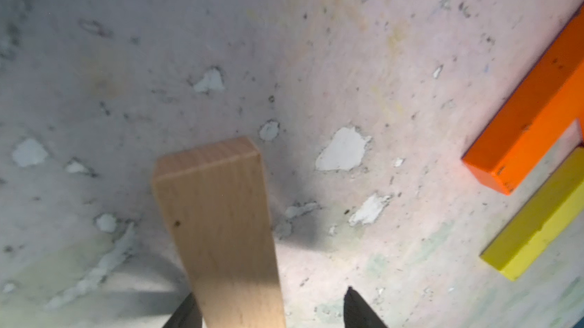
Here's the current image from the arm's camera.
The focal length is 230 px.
**With 20 mm more along my pointing direction, would I still be short of the yellow block at (528, 227)?**
Yes

**Is the target, the yellow block at (528, 227), left or right of where the fingers are? Reply in plain English.**
right

